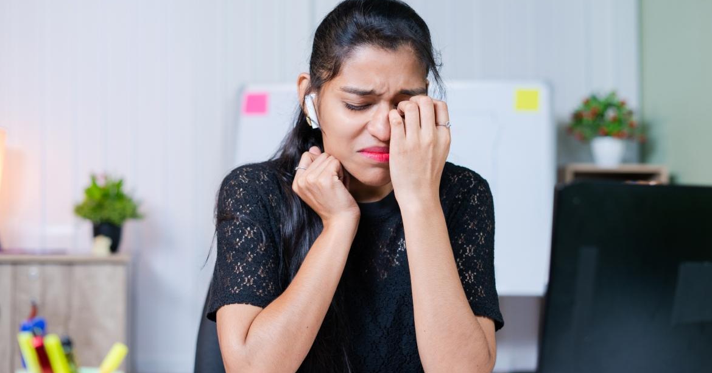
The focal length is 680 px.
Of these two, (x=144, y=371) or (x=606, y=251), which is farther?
(x=144, y=371)

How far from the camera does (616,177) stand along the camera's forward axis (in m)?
2.97

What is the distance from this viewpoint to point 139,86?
2.95 m

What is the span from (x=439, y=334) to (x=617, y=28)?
2.54 meters

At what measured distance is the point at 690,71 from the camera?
2.69 meters

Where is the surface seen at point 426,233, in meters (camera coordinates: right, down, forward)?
(0.11, 0.07, 1.03)

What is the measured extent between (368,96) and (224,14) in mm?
2093

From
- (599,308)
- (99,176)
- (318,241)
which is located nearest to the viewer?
(599,308)

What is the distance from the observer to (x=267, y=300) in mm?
1034

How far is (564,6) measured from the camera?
3.07m

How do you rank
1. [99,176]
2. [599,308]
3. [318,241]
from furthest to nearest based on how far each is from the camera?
[99,176] → [318,241] → [599,308]

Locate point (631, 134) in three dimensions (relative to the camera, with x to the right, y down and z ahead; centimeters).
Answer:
(120, -22, 293)

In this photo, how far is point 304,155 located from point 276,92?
1644 millimetres

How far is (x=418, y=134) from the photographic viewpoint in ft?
3.51

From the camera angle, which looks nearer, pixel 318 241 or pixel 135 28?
pixel 318 241

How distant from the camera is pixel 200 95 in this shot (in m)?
2.97

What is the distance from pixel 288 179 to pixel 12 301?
1737 mm

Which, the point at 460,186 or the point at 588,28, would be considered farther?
the point at 588,28

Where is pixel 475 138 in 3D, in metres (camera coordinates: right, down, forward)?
(0.48, -0.19, 2.70)

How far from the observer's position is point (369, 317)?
1187 millimetres

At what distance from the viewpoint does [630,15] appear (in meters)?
3.10

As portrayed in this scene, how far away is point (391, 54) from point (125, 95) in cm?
215

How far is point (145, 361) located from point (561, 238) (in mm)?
2679
